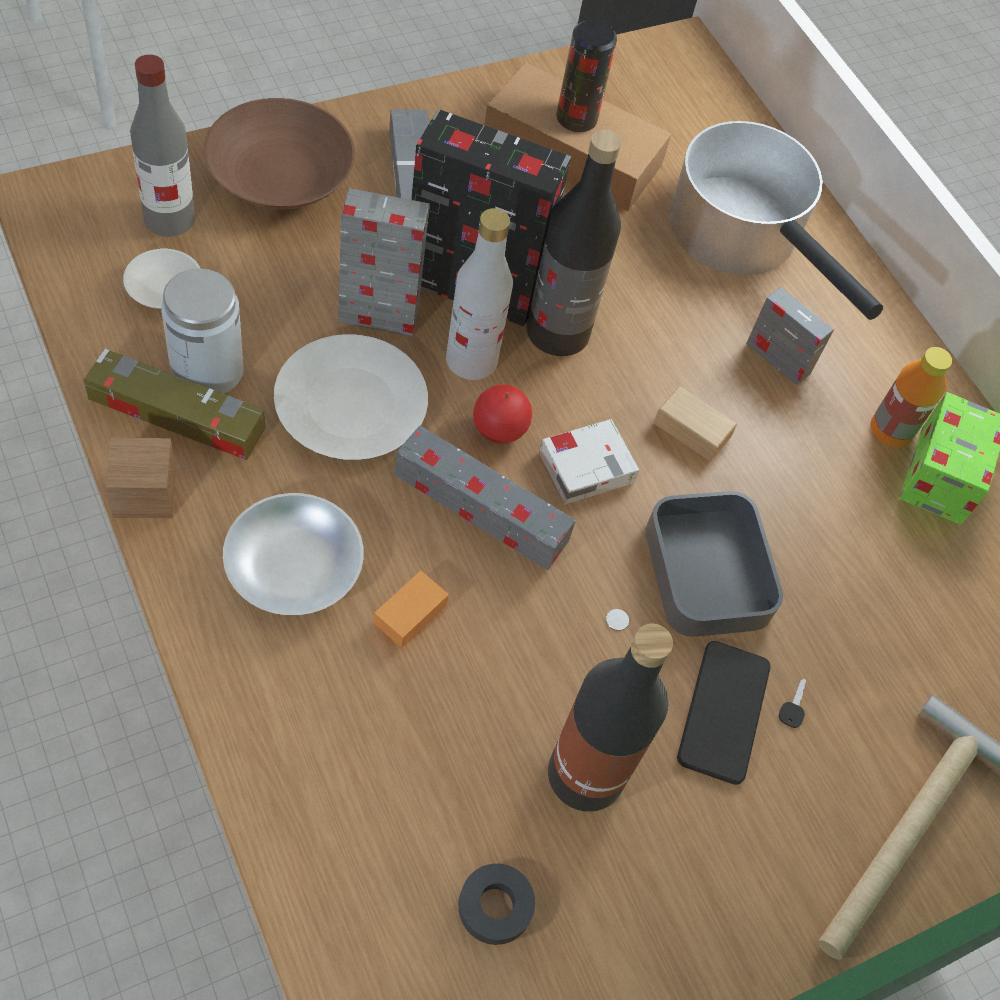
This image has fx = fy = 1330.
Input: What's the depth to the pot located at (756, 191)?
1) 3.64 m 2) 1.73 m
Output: 2
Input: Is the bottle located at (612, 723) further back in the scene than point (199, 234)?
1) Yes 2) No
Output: 2
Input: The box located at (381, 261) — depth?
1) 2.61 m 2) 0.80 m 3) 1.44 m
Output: 3
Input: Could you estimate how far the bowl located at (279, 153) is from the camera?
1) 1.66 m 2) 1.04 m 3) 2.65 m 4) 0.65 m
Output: 1
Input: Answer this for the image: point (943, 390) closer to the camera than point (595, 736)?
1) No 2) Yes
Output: 1
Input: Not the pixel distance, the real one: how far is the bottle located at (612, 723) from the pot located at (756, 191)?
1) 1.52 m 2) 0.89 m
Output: 2
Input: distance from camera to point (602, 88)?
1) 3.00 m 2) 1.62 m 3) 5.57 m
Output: 2
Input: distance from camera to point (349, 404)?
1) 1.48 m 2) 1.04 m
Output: 1
